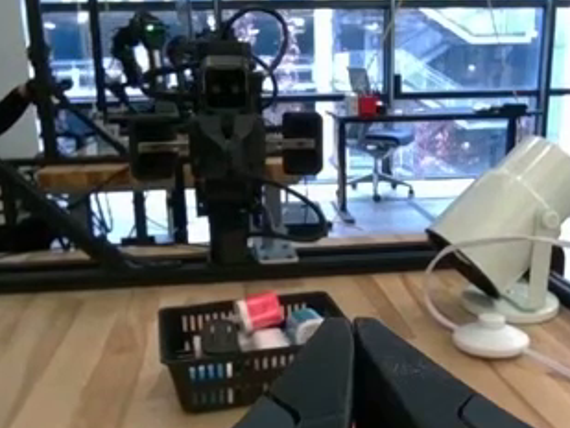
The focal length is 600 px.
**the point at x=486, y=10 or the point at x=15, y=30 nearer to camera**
It's the point at x=15, y=30.

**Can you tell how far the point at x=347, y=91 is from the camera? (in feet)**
About 14.1 feet.

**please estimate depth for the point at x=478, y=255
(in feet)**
About 1.9 feet from the camera.

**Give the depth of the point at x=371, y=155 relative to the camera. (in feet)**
It's about 14.2 feet away.

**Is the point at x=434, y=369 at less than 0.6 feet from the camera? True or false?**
True

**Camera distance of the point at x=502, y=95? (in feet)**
It's roughly 14.3 feet from the lens.

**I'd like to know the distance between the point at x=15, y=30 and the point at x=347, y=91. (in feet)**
Roughly 7.0 feet.

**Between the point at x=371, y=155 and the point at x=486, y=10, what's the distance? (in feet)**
It's about 4.2 feet.

